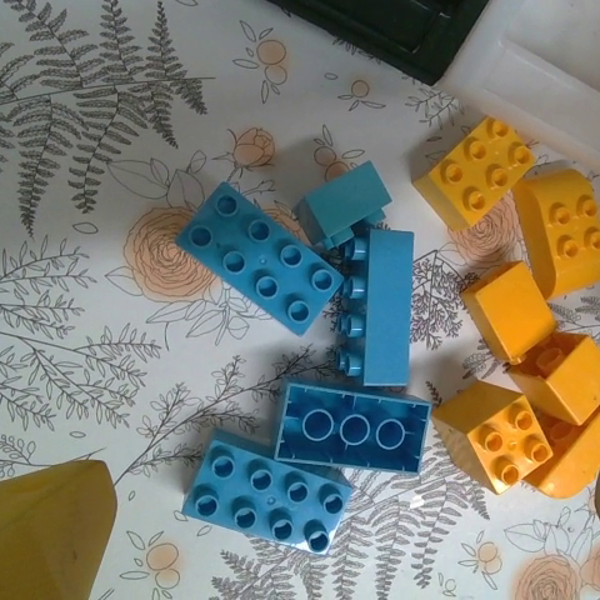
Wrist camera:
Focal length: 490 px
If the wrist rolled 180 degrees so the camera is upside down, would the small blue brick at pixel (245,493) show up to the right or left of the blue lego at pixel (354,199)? Right
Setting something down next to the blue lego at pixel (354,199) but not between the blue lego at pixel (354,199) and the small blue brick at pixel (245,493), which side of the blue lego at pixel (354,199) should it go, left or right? Right
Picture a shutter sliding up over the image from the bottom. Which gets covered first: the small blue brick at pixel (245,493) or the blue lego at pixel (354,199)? The small blue brick
